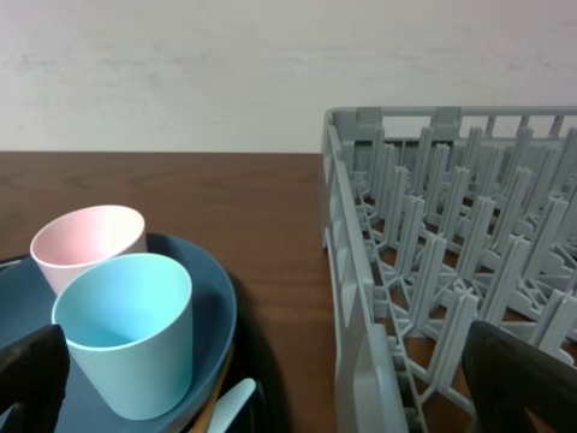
camera to the spot at (283, 343) distance pls
[A] 30 cm [B] 51 cm
=> A
The spot at (403, 233) is how far from the camera?
[A] 7 cm [B] 33 cm [C] 3 cm [D] 15 cm
=> B
How far into the scene is the spot at (106, 87), counting from the camera?
[A] 12 cm [B] 57 cm [C] 125 cm [D] 26 cm
=> B
In terms of distance from the camera, by what margin does the spot at (516, 82) exceed the spot at (136, 363)?
[A] 64 cm [B] 35 cm
=> B
